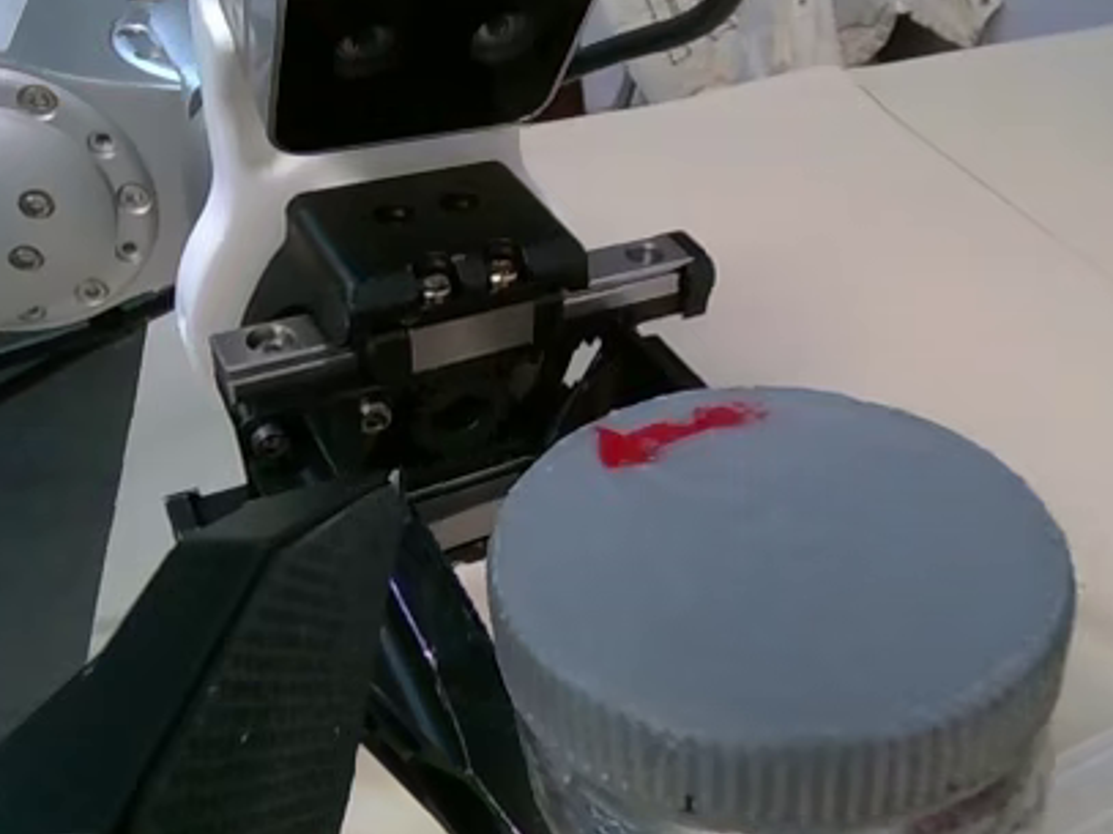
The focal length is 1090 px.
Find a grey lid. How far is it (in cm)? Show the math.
Location: (780, 608)
Opposite edges: (493, 607), (1073, 607)
Span in pixels = 1073 - 493 = 580 px
Actual span ~ 4.5 cm
Distance from the camera = focal length * actual span / span in pixels = 1090 * 4.5 / 580 = 8.5 cm
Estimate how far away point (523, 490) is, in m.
0.09
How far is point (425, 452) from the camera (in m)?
0.16
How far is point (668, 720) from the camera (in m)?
0.07
